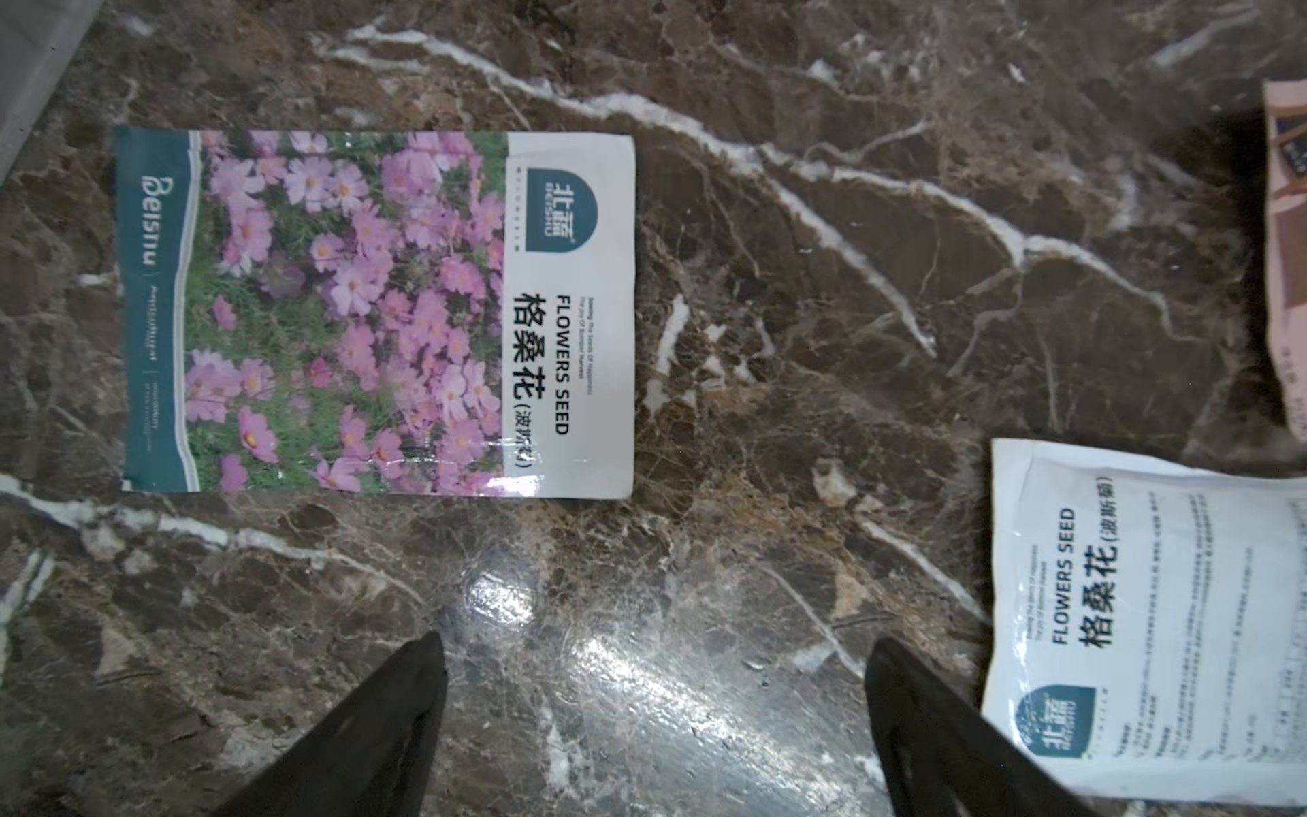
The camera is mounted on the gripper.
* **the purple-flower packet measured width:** 11.6 cm
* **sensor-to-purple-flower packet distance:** 15.6 cm
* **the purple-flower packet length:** 17.5 cm
